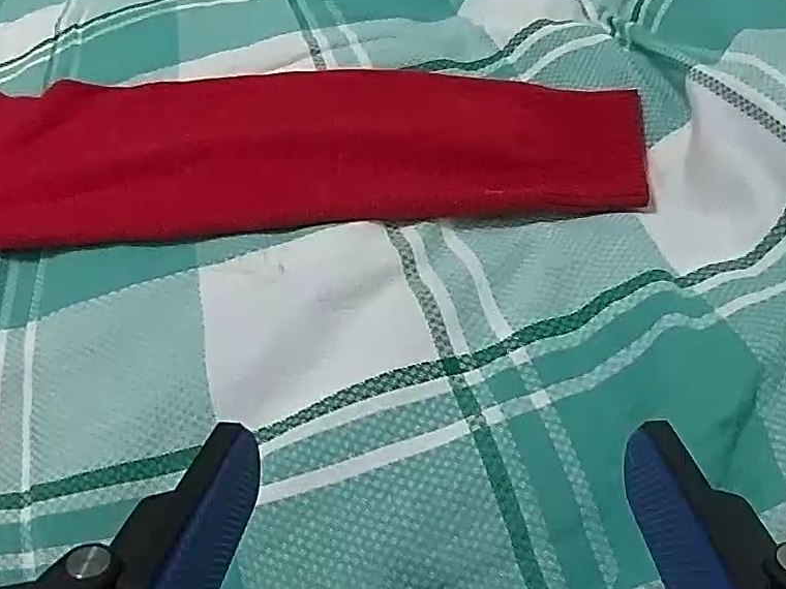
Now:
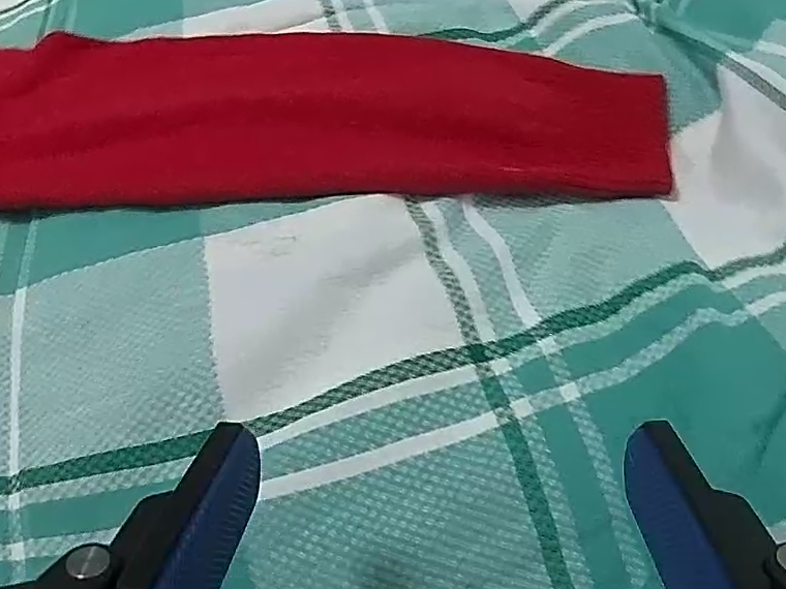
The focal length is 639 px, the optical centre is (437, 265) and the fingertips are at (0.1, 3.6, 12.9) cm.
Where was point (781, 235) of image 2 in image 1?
[753, 239]
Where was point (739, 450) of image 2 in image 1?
[709, 448]
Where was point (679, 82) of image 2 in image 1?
[652, 97]
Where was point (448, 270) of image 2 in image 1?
[425, 289]
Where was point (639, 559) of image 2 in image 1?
[611, 557]
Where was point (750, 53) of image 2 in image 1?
[717, 64]
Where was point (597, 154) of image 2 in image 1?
[573, 171]
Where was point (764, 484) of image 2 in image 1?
[739, 480]
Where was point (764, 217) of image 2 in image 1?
[738, 223]
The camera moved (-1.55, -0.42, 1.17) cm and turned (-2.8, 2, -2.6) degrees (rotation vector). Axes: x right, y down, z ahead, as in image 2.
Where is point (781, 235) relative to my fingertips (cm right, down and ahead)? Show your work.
In image 1: (753, 239)
Lens distortion: too large to triangulate
Depth by eye ≈ 20.9 cm
Right of the camera ≈ 12.6 cm
Down from the camera ≈ -1.1 cm
From the fingertips = (right, down, depth) − fingertips = (12.6, -1.1, 20.9) − (0.1, 3.6, 12.9) = (12.5, -4.7, 8.0) cm
Between the fingers? no
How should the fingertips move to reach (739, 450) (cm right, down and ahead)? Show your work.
In image 1: (709, 448)
Lens distortion: too large to triangulate
Depth by eye ≈ 16.3 cm
Right of the camera ≈ 8.7 cm
Down from the camera ≈ 5.3 cm
From the fingertips = (right, down, depth) − fingertips = (8.7, 5.3, 16.3) − (0.1, 3.6, 12.9) = (8.6, 1.7, 3.4) cm
Between the fingers? no
